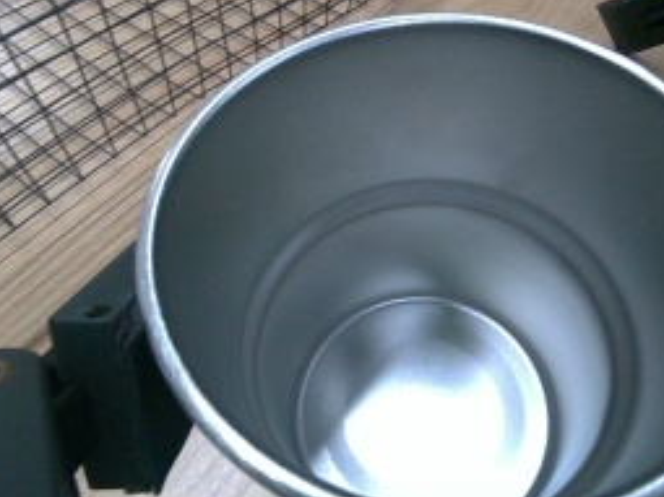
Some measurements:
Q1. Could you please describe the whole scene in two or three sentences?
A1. The view looks down into an empty, round metal cup with a shiny rim and a bright reflection at the bottom. Behind it are a black wire mesh and a surface with a wood-grain pattern. Dark gripper parts are visible at the left edge and in the top right corner.

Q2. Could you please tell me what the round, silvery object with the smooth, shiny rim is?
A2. It is a metal cup, seen from above.

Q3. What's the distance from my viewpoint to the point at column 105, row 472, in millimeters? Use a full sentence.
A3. Measured from the camera, the point at column 105, row 472 is 81 millimetres away.

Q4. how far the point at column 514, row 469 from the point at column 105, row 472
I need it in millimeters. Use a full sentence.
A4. The Euclidean distance from the point at column 514, row 469 to the point at column 105, row 472 measures 77 millimetres.

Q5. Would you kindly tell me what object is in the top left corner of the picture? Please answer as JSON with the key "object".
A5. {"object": "black wire mesh"}

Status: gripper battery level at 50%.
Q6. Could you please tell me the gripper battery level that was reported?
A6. The gripper battery level was reported as 50%.

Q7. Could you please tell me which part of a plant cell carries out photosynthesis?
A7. Photosynthesis is carried out in the chloroplasts.

